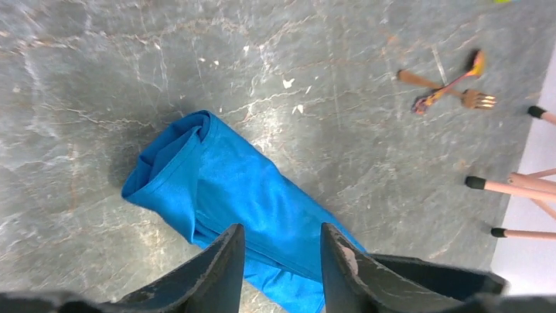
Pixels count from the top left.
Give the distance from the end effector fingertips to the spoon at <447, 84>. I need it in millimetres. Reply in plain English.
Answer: The separation between the fingertips and the spoon at <447, 84> measures 364 millimetres.
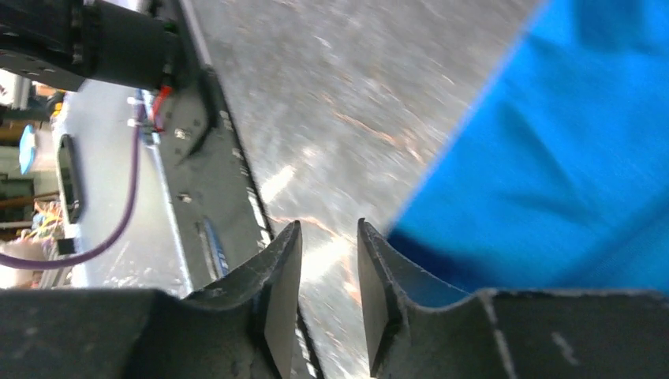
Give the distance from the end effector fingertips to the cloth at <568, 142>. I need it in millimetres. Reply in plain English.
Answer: The separation between the fingertips and the cloth at <568, 142> measures 93 millimetres.
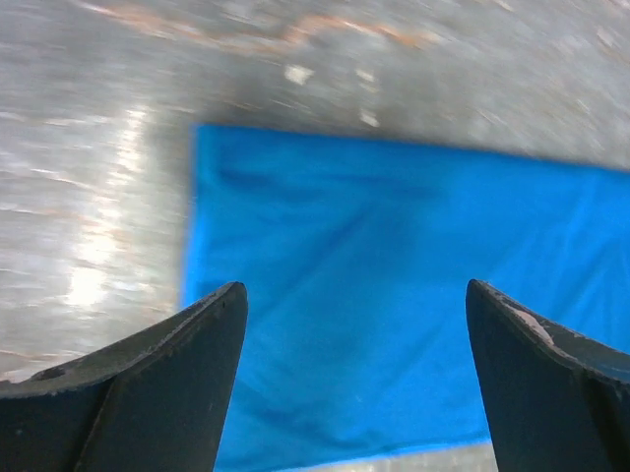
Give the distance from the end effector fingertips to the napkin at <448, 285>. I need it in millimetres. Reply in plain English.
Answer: The separation between the fingertips and the napkin at <448, 285> measures 165 millimetres.
